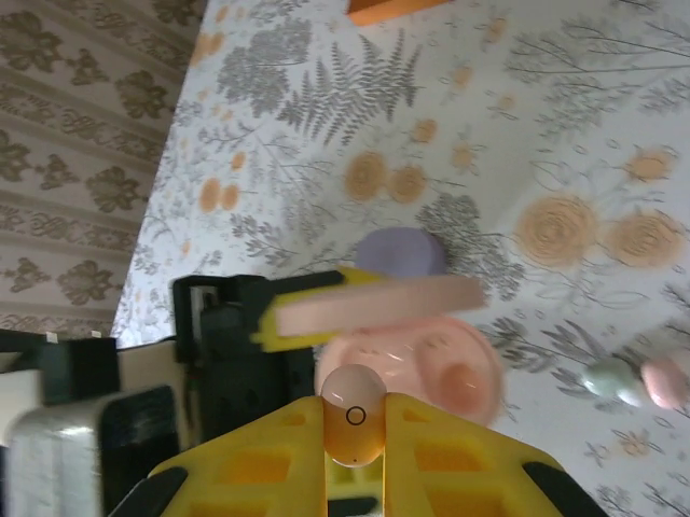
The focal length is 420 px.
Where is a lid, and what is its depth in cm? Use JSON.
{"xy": [350, 307], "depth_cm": 10.3}
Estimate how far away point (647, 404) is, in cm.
19.4
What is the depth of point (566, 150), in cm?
23.6
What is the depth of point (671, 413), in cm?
18.9
